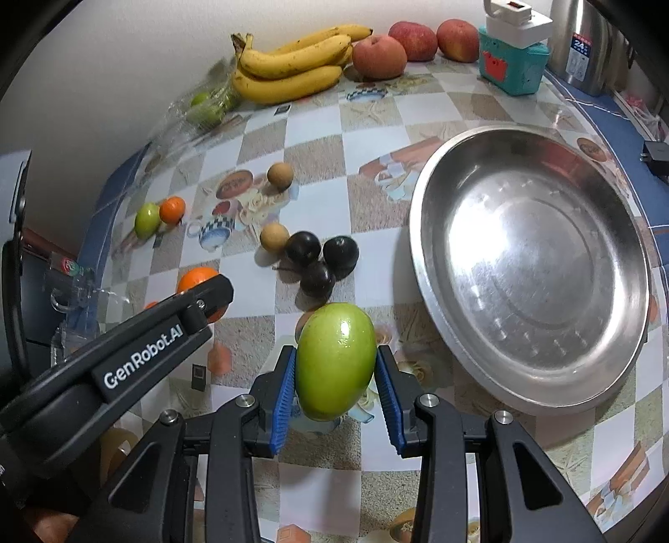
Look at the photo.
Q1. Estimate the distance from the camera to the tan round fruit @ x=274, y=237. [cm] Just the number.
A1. 20.2

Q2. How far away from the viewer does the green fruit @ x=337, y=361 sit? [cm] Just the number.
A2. 10.2

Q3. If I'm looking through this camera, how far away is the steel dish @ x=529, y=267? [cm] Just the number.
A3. 15.5

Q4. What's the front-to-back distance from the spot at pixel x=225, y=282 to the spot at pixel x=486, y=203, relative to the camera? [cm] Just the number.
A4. 3.3

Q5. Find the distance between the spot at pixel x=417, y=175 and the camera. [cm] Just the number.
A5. 20.2

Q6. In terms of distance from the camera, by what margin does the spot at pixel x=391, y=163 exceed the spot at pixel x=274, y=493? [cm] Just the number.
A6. 5.3

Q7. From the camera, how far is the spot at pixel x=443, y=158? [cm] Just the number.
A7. 16.6

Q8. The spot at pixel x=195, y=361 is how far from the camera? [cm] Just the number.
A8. 21.5

